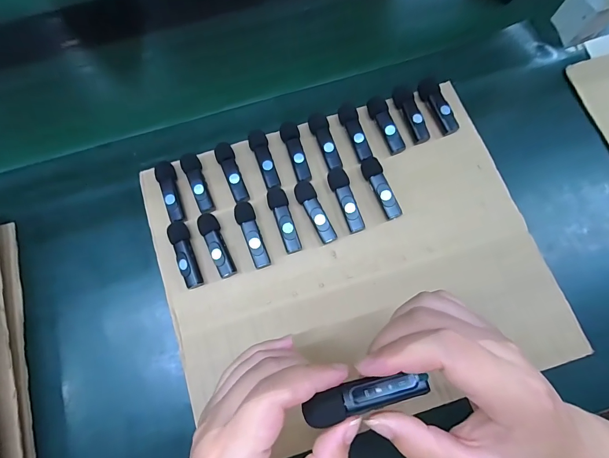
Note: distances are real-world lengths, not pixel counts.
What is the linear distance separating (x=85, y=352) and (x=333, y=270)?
0.265m

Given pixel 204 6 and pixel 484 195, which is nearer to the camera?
pixel 484 195

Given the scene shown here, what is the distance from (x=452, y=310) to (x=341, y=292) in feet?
0.434

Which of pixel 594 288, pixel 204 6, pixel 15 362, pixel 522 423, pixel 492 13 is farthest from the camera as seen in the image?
pixel 204 6

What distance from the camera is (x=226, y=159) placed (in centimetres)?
33.2

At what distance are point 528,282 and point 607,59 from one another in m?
0.505

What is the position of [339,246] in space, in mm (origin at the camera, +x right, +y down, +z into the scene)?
(33, 17, 324)

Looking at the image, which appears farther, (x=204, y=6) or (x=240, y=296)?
(x=204, y=6)

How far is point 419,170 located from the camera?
1.165 ft

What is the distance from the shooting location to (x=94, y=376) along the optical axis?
1.042 ft

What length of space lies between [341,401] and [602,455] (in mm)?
134

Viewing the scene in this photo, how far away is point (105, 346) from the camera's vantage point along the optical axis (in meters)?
0.329

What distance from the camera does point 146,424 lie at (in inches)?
12.42

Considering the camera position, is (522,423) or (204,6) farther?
(204,6)

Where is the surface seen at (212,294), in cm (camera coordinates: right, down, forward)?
(-8.8, 6.2, 30.6)

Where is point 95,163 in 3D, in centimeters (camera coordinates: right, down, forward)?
(-23.5, -7.3, 35.9)

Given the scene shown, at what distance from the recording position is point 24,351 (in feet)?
0.995

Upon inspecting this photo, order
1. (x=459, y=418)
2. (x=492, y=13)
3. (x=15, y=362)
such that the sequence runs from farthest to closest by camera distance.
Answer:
(x=492, y=13) > (x=15, y=362) > (x=459, y=418)

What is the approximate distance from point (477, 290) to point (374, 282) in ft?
0.310

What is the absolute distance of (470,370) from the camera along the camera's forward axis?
14.9cm

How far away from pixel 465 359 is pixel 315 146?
0.250 metres

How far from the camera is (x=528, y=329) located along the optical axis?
1.015ft

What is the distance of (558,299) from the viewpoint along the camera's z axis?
0.317 metres
